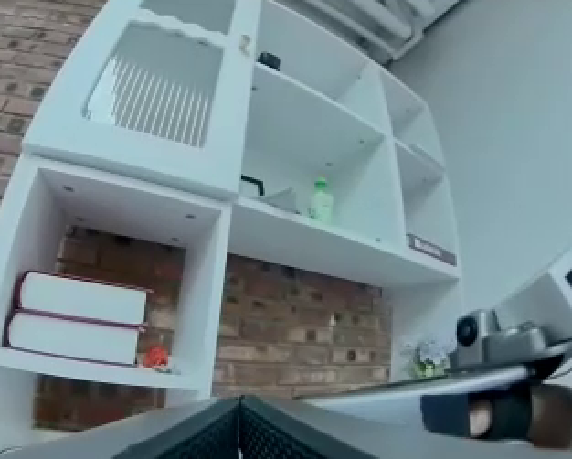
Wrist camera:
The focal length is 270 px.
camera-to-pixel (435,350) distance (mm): 642
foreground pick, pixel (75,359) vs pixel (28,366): pixel (28,366)
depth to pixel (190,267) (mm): 480
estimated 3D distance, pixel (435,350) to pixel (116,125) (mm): 829
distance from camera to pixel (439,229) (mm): 816
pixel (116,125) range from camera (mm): 325
